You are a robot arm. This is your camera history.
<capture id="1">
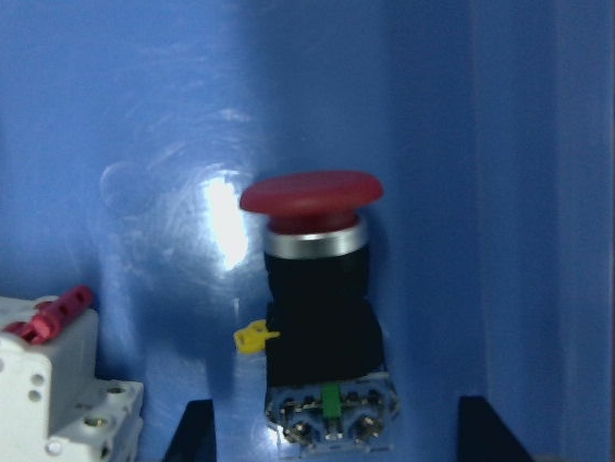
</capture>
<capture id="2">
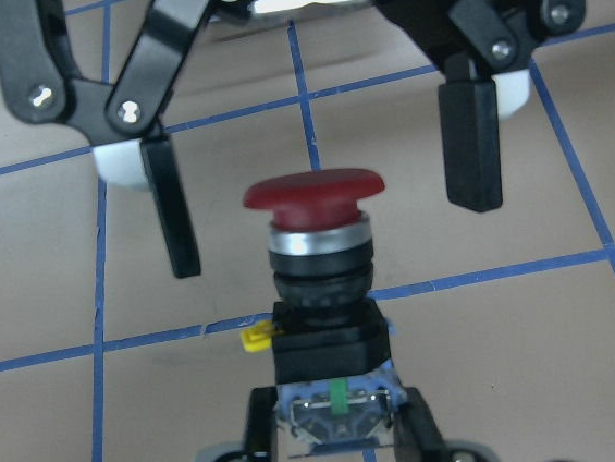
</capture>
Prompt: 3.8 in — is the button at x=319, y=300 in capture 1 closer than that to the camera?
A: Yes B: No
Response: B

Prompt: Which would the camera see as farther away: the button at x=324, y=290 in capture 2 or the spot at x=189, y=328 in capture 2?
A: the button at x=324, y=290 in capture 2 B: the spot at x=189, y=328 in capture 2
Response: B

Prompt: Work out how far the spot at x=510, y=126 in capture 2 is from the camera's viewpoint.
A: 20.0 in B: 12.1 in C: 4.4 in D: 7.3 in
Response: A

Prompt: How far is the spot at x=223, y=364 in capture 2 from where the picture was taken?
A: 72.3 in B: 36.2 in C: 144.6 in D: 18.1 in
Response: D

